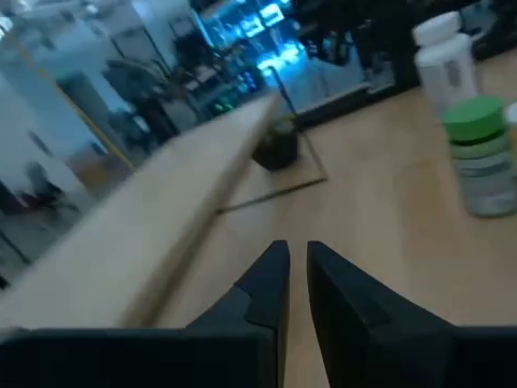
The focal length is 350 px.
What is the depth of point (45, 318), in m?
0.20
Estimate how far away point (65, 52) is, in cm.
394.6
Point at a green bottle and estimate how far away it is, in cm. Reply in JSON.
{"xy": [479, 156], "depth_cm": 27.4}
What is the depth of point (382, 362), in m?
0.05
